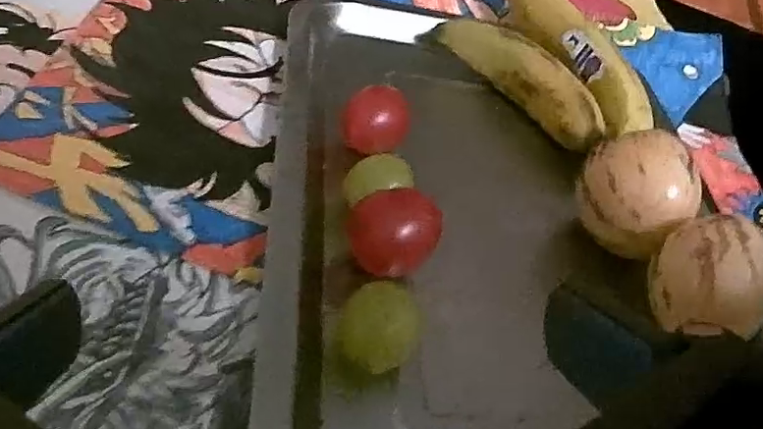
Is the red tomato seen at column 395, row 231 narrow enough to grasp if the fingers open to 60 mm?
1. No
2. Yes
=> 2
Looking at this image, is the green grape narrow enough for a gripper whose fingers open to 11 mm?
1. No
2. Yes
=> 1
Considering only the image's vertical axis, to reach the red tomato seen at column 395, row 231, which way does the green grape need to move?
1. down
2. up
=> 2
